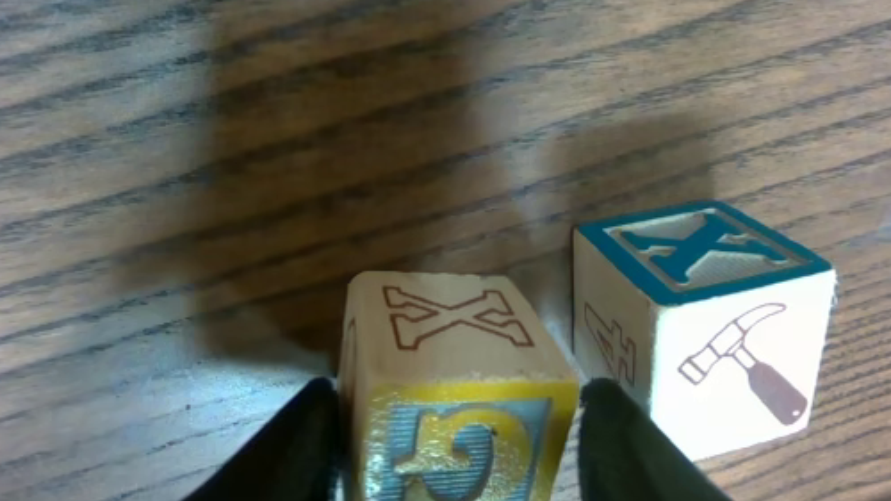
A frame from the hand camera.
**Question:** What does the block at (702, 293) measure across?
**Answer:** approximately 4.0 cm

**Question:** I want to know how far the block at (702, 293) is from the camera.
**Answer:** approximately 8.2 cm

